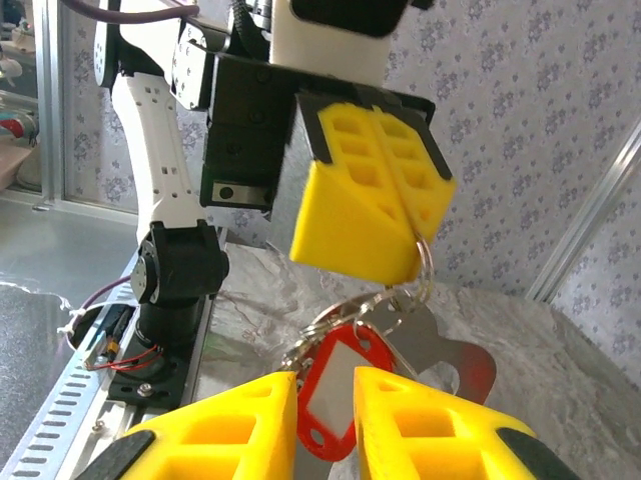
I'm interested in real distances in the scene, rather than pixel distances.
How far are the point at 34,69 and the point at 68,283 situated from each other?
70.6 cm

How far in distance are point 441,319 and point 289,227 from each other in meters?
0.607

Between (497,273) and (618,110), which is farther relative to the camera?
(497,273)

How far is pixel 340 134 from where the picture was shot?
12.3 centimetres

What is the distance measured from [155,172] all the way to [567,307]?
0.868 meters

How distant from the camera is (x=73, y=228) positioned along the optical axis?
1.995 feet

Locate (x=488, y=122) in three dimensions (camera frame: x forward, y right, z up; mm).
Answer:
(714, 305, 217)

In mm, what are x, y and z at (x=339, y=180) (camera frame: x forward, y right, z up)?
(109, 5, 17)

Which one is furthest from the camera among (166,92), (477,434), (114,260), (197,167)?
(197,167)

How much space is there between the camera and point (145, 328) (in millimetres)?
432

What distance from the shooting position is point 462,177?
2.490ft

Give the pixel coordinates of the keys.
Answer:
[455, 352]

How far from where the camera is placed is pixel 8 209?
1.979 feet

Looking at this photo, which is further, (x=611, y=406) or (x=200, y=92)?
(x=611, y=406)

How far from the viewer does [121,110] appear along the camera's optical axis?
43.6cm

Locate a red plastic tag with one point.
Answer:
[339, 392]

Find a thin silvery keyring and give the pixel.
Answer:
[425,263]

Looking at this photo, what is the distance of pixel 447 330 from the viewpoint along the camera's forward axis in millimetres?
653

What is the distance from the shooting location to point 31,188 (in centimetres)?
66.8

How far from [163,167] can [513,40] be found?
1.980 feet
